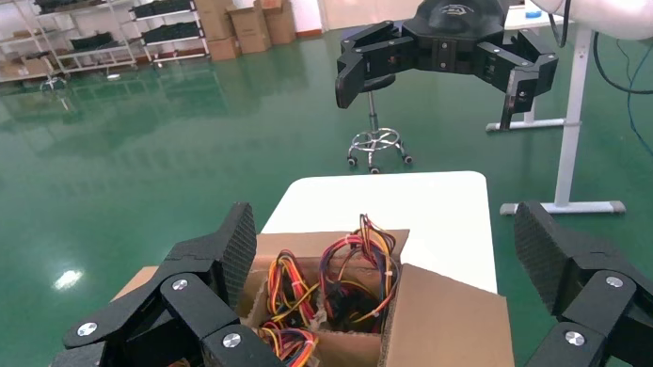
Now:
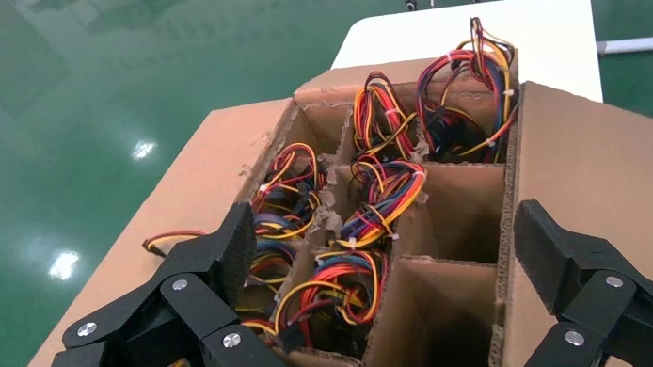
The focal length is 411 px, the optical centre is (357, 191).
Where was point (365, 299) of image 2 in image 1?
out of view
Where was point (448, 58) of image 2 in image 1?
[345, 241]
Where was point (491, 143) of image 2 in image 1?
[376, 314]
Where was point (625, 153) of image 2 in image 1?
[475, 328]
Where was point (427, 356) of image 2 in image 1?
out of view
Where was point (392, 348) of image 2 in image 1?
out of view
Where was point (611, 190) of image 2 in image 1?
[460, 360]
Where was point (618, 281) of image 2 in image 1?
on the gripper
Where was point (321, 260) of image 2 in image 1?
out of view
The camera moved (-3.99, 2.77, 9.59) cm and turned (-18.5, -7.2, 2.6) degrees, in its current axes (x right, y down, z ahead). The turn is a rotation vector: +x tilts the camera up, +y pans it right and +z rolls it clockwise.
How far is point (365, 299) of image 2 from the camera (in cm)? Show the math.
Match in image 1: out of view, so can't triangulate
Depth by eye ≈ 32.1 cm
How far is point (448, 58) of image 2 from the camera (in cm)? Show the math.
Match in image 1: (345, 241)
Lens distortion: small
Corrected for the turn = (345, 241) rotated by (18.5, 7.2, -2.6) degrees = (397, 106)
Disparity in x = 397 - 448 = -51 px
Pixels from centre = 397 - 357 = 40 px
Depth = (focal length × move right - pixels from centre × move ahead) / disparity = (411 × (-3.99) - 40 × 9.59) / (-51) = (-1639.89 - 383.6) / (-51) = -2023.49 / (-51) = 39.7 cm
